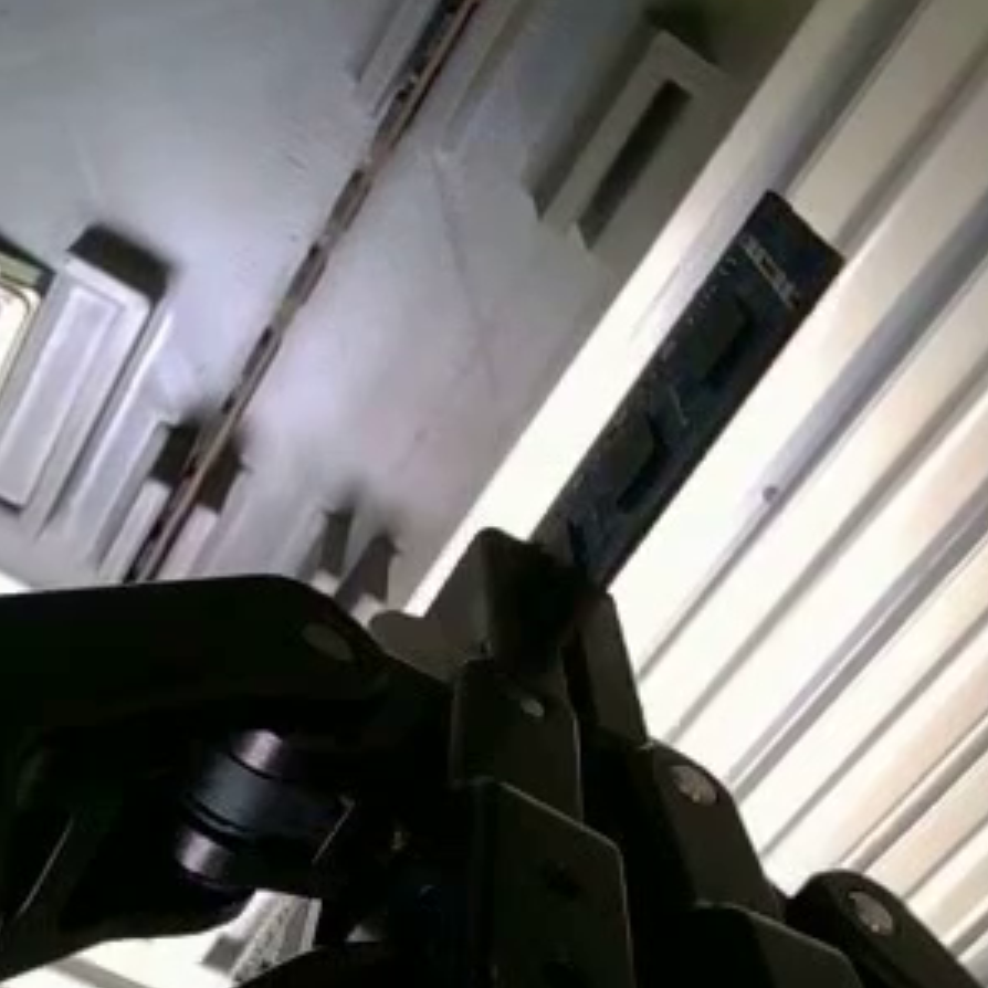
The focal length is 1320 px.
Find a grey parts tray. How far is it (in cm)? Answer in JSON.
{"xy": [174, 74], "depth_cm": 22.5}
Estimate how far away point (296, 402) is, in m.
0.256
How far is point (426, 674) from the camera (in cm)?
11.8
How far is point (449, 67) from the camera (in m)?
0.207
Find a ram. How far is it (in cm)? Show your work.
Location: (687, 396)
Opposite edges: (567, 561), (806, 226)
Size in pixels = √((806 − 567)² + (561 − 226)²) = 412 px
Physical size ≈ 4.4 cm
Distance = focal length × physical size ÷ size in pixels = 1320 × 4.4 ÷ 412 = 14.1 cm
